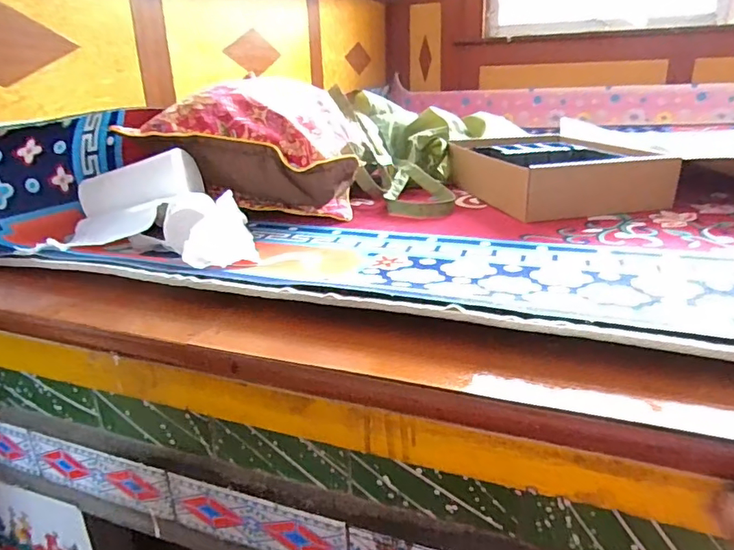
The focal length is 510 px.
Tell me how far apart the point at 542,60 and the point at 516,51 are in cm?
11.8

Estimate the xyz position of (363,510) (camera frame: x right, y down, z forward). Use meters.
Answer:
(-0.003, 0.213, 0.465)

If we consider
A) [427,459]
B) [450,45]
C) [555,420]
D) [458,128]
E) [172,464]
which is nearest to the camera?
[555,420]

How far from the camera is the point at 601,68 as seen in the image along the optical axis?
6.640 ft

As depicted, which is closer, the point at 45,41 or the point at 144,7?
the point at 45,41

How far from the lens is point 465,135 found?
50.03 inches

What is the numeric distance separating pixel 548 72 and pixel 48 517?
86.22 inches

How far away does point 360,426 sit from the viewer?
415 mm

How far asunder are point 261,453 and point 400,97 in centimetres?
191.9

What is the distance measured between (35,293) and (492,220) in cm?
62.7

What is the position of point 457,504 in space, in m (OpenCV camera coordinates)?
(0.077, 0.195, 0.437)

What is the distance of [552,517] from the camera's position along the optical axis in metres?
0.405

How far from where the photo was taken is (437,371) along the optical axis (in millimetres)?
406

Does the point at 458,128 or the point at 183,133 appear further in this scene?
the point at 458,128

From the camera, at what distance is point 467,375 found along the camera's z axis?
0.396 metres

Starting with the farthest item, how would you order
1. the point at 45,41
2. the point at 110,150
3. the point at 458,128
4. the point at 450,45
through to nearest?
the point at 450,45, the point at 458,128, the point at 110,150, the point at 45,41

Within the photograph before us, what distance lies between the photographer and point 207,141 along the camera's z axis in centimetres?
78.0

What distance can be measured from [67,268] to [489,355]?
0.489 metres

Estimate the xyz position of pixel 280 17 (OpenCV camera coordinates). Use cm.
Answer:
(-23.0, -68.6, 137.0)

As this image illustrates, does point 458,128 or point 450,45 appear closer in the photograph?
point 458,128

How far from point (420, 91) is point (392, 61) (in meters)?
0.170

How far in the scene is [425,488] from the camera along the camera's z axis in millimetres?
443

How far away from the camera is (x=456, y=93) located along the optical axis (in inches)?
85.30
